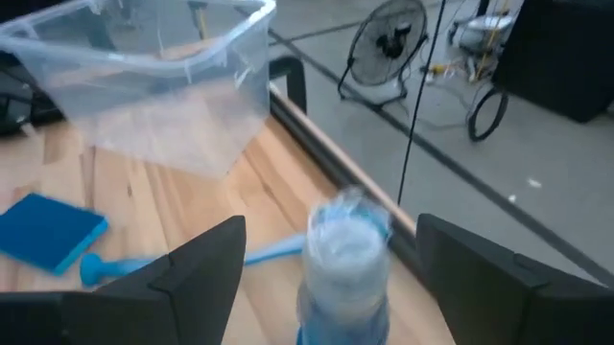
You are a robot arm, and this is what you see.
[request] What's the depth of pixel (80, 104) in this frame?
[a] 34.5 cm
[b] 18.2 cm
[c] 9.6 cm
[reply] a
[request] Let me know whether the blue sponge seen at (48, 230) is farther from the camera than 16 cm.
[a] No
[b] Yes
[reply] b
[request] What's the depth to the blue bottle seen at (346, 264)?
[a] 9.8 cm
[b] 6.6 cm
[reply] a
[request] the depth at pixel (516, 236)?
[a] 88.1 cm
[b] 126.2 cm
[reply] b
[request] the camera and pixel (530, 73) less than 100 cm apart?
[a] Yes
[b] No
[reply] b
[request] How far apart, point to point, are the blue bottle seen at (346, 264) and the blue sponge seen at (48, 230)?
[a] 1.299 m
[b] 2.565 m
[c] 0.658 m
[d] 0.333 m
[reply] d
